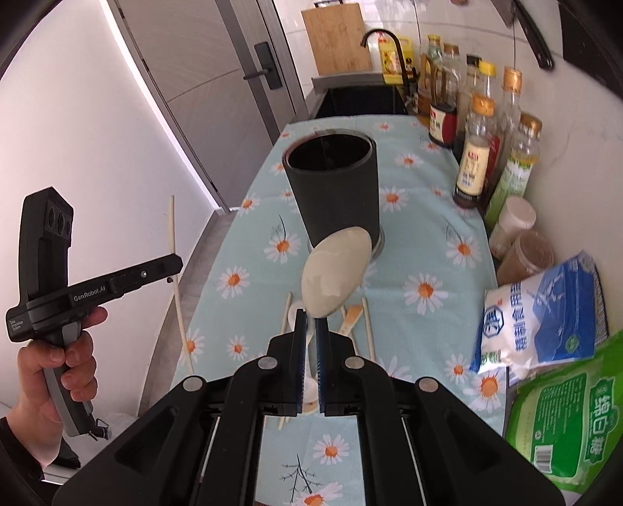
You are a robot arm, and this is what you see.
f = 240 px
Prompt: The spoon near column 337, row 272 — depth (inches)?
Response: Roughly 4.3 inches.

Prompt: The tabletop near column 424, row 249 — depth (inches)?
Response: Roughly 12.8 inches.

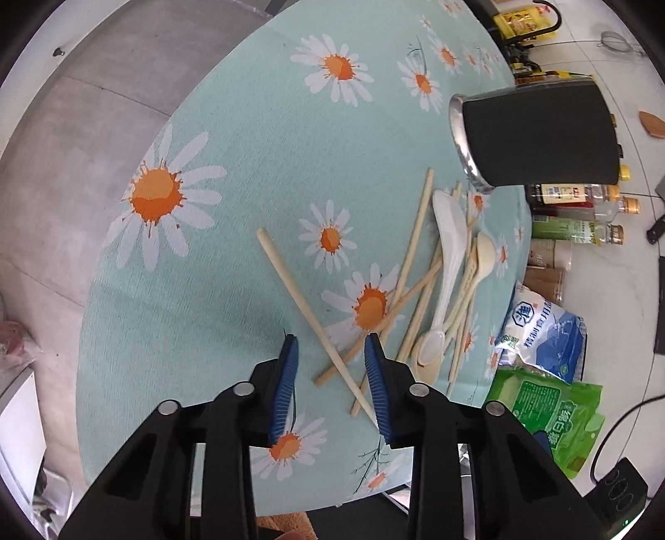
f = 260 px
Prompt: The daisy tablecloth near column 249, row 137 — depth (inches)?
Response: Roughly 4.1 inches.

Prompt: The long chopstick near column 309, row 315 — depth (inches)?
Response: Roughly 5.1 inches.

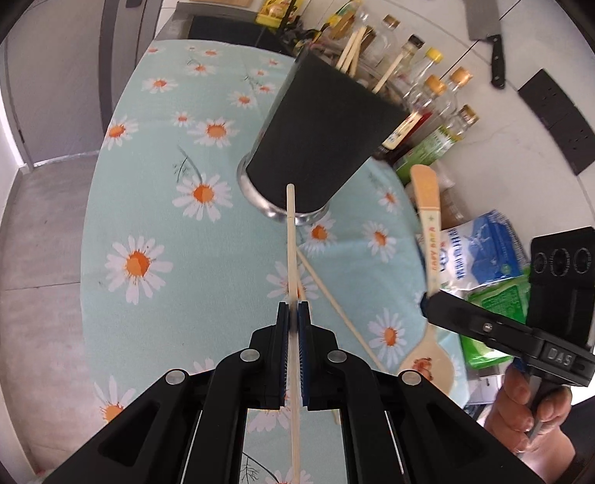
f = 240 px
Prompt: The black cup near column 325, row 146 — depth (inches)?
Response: Roughly 7.0 inches.

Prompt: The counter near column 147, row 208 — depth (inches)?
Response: Roughly 7.6 inches.

